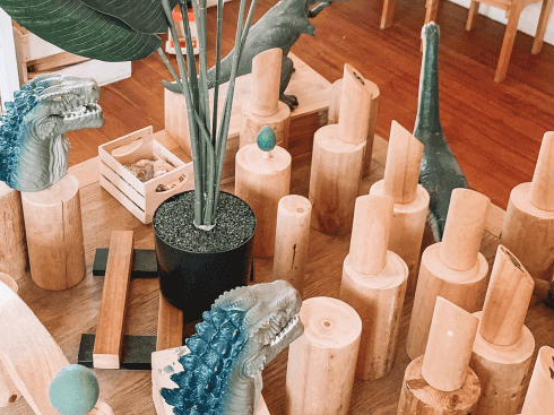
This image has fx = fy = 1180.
Q1. What's the depth of the black plant pot at column 202, row 251 in this frame? No need to be exact. Write numbers in words.
A1. one hundred forty-three centimetres

Q2. what's the real distance the wooden plank at column 113, row 301 to the black plant pot at column 202, row 251
No need to be exact. Write numbers in words.
A2. fifteen centimetres

Q3. Please report the distance between the lens and the teal dinosaur head figure at column 232, row 359. No need to be exact. Write numbers in words.
A3. one hundred twenty centimetres

